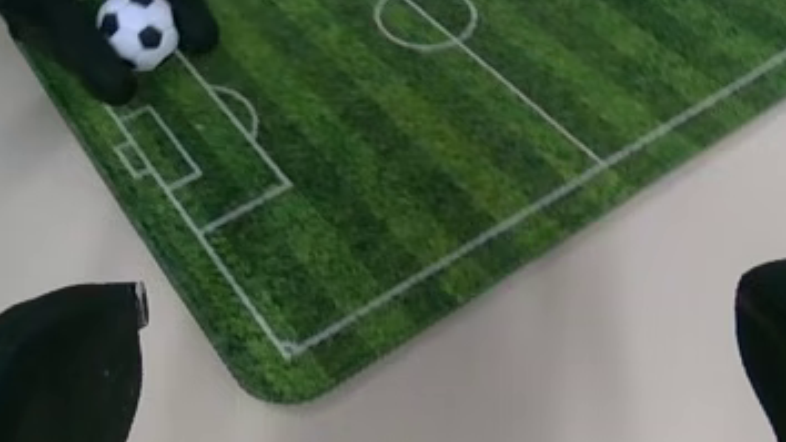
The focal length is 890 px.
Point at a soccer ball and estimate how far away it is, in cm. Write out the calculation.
Location: (134, 18)
Edge pixels: (116, 51), (166, 1)
Apparent span = √((166 - 116)² + (51 - 1)²) = 71 px
Actual span ≈ 2.0 cm
Distance from the camera = focal length × actual span / apparent span = 890 × 2.0 / 71 = 25.1 cm
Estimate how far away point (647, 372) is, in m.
0.208
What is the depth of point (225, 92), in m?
0.278
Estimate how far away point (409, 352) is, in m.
0.215
